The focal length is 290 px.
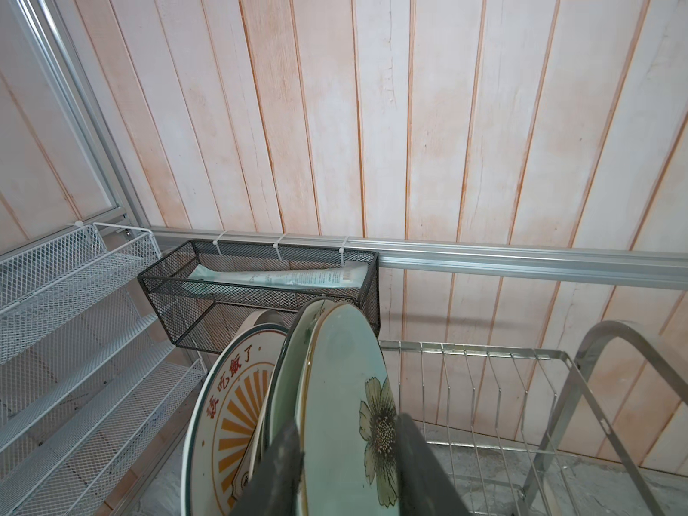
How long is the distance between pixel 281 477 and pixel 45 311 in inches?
16.28

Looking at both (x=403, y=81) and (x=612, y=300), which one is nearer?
(x=403, y=81)

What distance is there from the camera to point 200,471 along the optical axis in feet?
0.547

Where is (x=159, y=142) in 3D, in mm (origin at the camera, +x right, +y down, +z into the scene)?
(-299, -175, 477)

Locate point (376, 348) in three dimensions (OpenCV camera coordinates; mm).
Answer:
(31, 82, 276)

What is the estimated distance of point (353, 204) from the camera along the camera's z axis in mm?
443

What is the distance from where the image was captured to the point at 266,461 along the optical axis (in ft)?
0.239

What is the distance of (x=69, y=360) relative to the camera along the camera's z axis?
1.535 ft

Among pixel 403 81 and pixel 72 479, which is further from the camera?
pixel 72 479

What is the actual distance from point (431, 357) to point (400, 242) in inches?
9.41

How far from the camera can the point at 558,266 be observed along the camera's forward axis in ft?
1.189

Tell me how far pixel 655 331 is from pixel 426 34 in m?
0.487

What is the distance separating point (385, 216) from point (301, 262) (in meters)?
0.146

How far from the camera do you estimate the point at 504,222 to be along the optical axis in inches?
15.60

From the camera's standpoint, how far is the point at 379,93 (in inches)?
14.50

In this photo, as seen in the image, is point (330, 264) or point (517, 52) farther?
point (330, 264)

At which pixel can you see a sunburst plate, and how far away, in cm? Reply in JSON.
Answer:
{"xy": [232, 424], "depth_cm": 20.4}

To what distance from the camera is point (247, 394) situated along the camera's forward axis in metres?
0.222

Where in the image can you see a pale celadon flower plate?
(343, 379)
